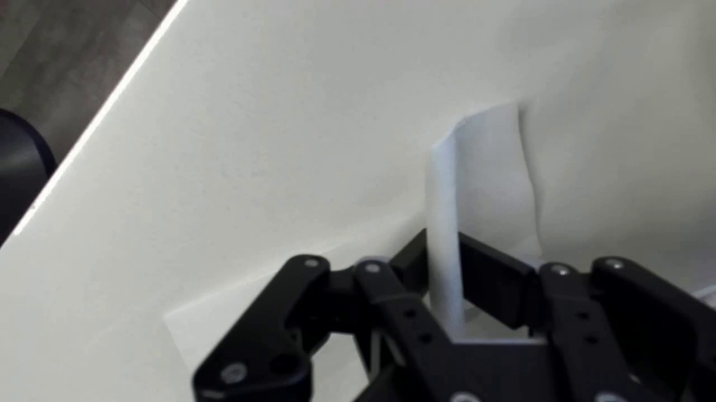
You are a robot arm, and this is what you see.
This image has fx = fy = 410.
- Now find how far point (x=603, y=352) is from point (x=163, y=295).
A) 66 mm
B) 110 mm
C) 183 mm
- C
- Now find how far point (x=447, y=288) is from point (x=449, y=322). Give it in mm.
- 12 mm.
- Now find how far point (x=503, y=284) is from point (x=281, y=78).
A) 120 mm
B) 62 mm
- A
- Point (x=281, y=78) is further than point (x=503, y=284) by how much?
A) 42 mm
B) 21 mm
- A
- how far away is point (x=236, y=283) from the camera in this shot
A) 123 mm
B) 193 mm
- B
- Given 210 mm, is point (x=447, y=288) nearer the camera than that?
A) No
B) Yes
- B
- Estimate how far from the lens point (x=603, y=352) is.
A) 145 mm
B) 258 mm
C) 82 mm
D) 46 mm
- C
